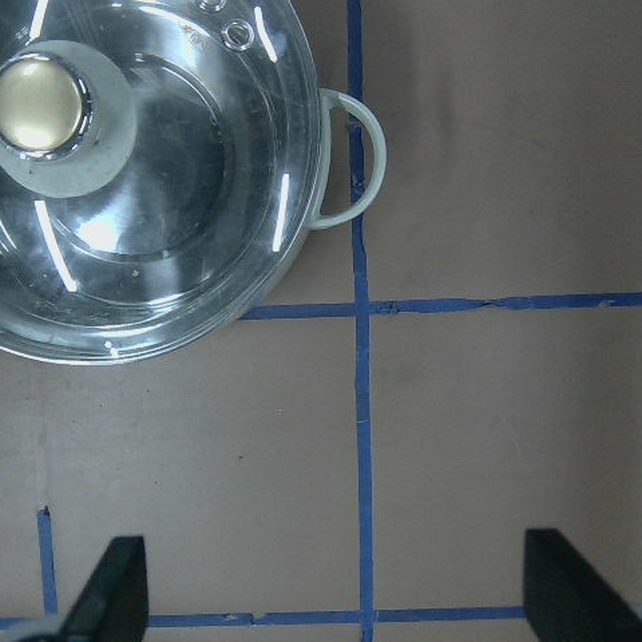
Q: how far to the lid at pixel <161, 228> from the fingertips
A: 28.3 cm
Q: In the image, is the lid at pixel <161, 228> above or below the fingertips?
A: above
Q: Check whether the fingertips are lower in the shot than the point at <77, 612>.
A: no
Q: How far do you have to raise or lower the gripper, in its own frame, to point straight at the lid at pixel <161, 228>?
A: up by 9.0 cm
